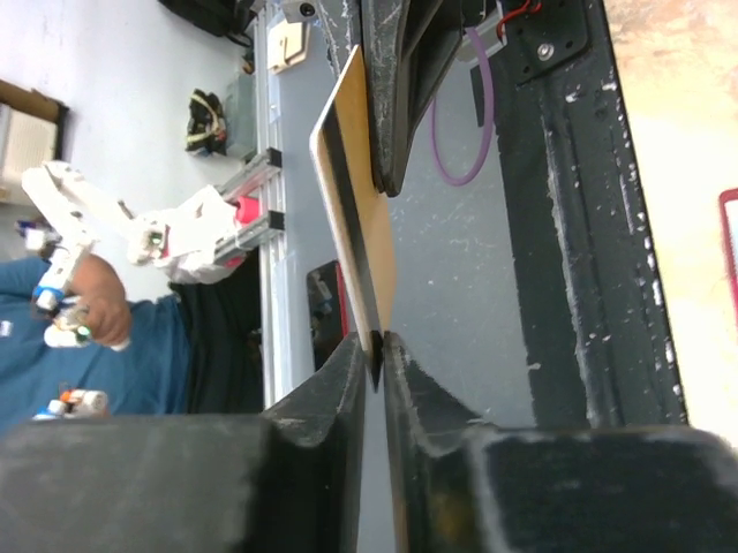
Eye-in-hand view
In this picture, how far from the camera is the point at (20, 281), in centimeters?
89.7 centimeters.
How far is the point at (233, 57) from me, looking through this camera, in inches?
107.3 inches.
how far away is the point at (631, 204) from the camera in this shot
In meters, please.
0.339 meters.
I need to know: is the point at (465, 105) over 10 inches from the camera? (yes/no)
Yes.
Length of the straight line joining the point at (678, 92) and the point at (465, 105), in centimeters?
19.4 centimeters.
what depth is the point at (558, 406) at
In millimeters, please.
367 millimeters.
